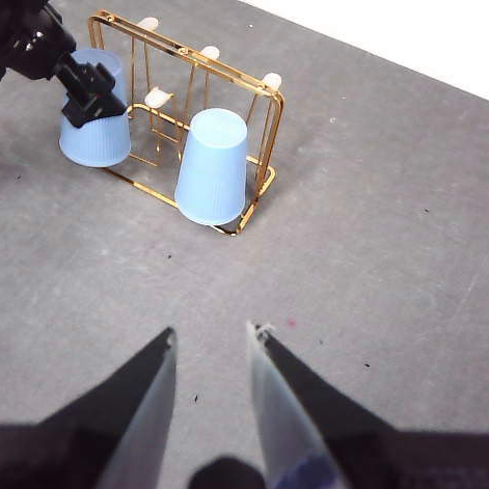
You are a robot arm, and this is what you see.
Looking at the image, how far left or right of the fingertips is the cup located at [209, 196]? Use a full sentence.
Lining my fingers up with the cup located at [209, 196] takes a sideways move of 0.011 m left.
what's the forward distance to the cup located at [209, 196] from the fingertips along the gripper's axis
Use a full sentence.
In the gripper's forward direction, the gap from the tips to the cup located at [209, 196] measures 0.359 m.
